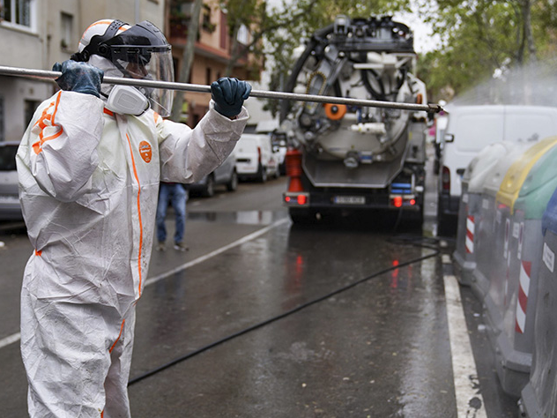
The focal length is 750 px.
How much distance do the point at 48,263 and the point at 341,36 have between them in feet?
32.8

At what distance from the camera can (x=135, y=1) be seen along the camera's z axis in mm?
25024

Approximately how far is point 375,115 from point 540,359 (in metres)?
8.49

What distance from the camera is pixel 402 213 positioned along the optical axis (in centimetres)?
1388

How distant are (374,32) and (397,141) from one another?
5.99 ft

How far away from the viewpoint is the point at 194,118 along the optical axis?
35507 millimetres

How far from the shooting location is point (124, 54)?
299cm

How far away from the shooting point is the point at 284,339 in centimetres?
589

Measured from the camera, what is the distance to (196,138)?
302 cm

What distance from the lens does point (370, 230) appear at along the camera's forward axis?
12.8m

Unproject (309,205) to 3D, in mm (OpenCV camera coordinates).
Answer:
(516, -51, 12468)

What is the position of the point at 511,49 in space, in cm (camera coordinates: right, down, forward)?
(998, -681, 3245)

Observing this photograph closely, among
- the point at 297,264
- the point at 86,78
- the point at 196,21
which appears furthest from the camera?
the point at 196,21

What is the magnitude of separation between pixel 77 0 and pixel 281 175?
11.3m

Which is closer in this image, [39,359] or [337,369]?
[39,359]

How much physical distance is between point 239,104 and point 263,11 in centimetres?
2168

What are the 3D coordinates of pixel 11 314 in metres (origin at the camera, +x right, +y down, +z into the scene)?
(-2.37, 0.93, 6.64)

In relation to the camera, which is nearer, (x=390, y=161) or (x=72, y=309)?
(x=72, y=309)

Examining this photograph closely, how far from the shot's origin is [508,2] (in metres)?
22.4

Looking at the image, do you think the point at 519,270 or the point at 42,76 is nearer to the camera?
the point at 42,76

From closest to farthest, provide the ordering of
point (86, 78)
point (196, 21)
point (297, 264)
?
1. point (86, 78)
2. point (297, 264)
3. point (196, 21)

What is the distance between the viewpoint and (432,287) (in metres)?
8.02

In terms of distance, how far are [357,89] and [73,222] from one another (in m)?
9.97
